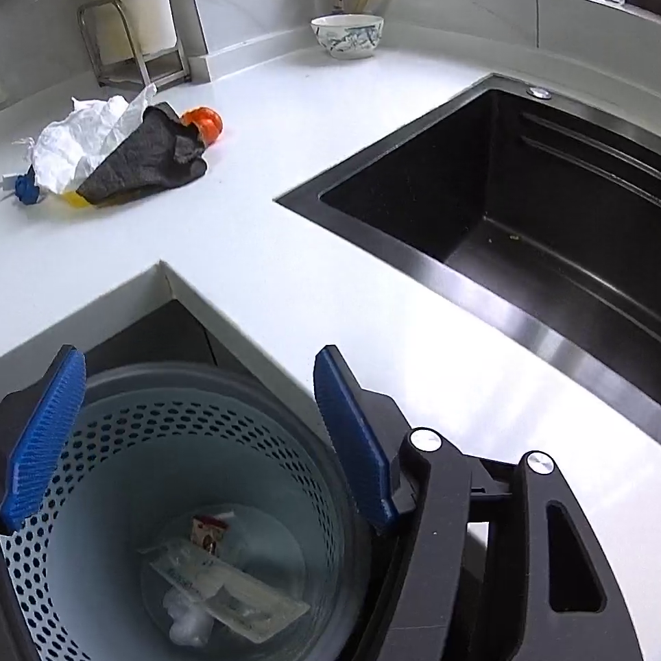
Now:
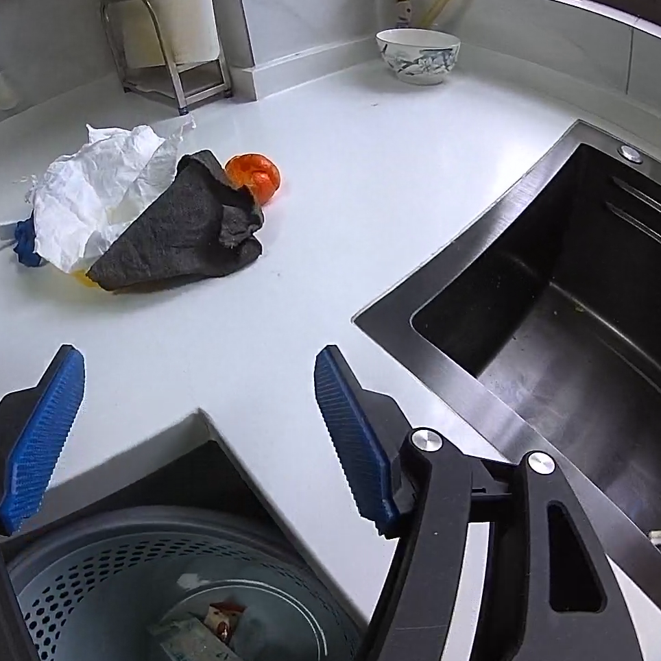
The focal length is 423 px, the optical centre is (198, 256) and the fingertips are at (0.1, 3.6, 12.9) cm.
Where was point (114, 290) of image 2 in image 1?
[97, 203]
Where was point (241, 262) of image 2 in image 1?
[192, 175]
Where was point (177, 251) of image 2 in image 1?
[144, 168]
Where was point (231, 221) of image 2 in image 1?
[182, 146]
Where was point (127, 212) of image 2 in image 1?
[106, 151]
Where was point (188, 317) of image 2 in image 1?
[153, 213]
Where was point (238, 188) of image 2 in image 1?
[187, 124]
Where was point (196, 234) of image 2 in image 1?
[157, 157]
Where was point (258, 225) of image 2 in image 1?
[203, 148]
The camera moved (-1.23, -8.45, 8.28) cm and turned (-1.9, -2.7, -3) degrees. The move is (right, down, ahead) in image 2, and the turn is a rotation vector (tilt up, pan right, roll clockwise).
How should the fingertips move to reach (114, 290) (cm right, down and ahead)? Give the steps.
In image 1: (97, 203)
Lens distortion: small
With the camera's turn undone = (97, 203) rotated by (1.9, 2.7, 3) degrees = (121, 185)
Parallax in y = 185 - 290 = -105 px
Pixels from centre = 185 - 256 = -71 px
Depth = (focal length * move down - pixels from centre * move ahead) / parallax = (423 * (-8.45) - (-71) * 8.28) / (-105) = (-3574.35 - (-587.88)) / (-105) = -2986.47 / (-105) = 28.4 cm
Right of the camera = (x - centre x) * depth / focal length = (114 - 198) * 28.4 / 423 = -5.6 cm
Down from the camera = (y - centre y) * depth / focal length = (290 - 256) * 28.4 / 423 = 2.3 cm
Offset = (right, down, depth) - fingertips = (-5.6, 2.3, 28.4) - (0.1, 3.6, 12.9) = (-5.7, -1.3, 15.5) cm
Would the fingertips close on that exact spot? no
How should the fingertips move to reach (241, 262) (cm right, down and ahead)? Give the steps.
In image 1: (192, 175)
Lens distortion: small
With the camera's turn undone = (192, 175) rotated by (1.9, 2.7, 3) degrees = (217, 161)
Parallax in y = 161 - 262 = -101 px
Pixels from centre = 161 - 256 = -95 px
Depth = (focal length * move down - pixels from centre * move ahead) / parallax = (423 * (-8.45) - (-95) * 8.28) / (-101) = (-3574.35 - (-786.6)) / (-101) = -2787.75 / (-101) = 27.6 cm
Right of the camera = (x - centre x) * depth / focal length = (241 - 198) * 27.6 / 423 = 2.8 cm
Down from the camera = (y - centre y) * depth / focal length = (262 - 256) * 27.6 / 423 = 0.4 cm
Offset = (right, down, depth) - fingertips = (2.8, 0.4, 27.6) - (0.1, 3.6, 12.9) = (2.7, -3.2, 14.7) cm
Would the fingertips close on that exact spot? no
